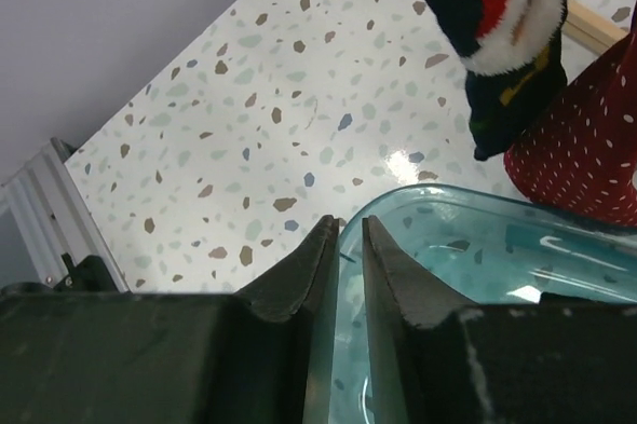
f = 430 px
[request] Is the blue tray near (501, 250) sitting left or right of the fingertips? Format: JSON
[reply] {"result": "right"}
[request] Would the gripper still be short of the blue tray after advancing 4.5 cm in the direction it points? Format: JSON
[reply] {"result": true}
